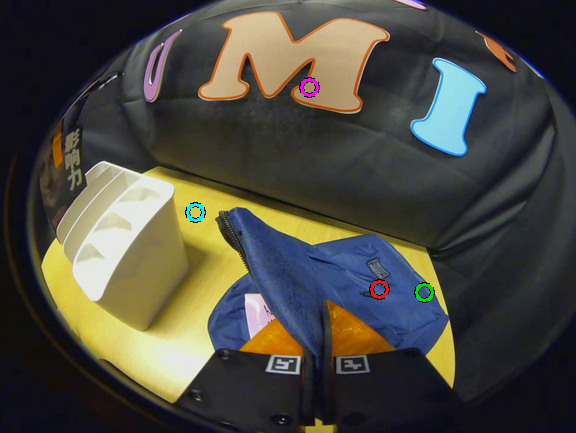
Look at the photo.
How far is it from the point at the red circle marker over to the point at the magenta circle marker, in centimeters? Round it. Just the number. 46
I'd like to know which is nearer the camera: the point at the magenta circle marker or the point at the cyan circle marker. point at the magenta circle marker
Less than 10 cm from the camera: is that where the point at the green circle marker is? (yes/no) no
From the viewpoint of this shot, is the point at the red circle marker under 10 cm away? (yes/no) no
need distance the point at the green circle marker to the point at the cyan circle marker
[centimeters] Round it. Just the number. 58
